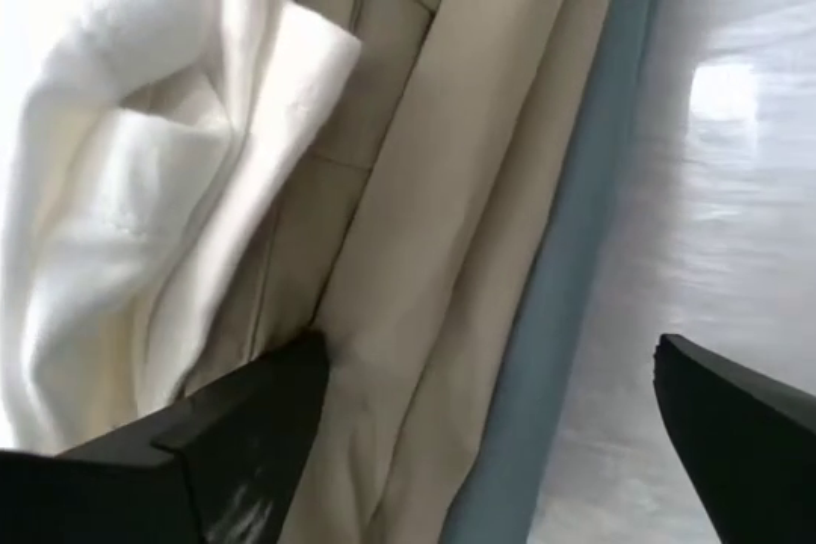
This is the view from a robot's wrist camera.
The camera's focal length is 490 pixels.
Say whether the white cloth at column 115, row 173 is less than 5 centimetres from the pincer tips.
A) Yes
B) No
B)
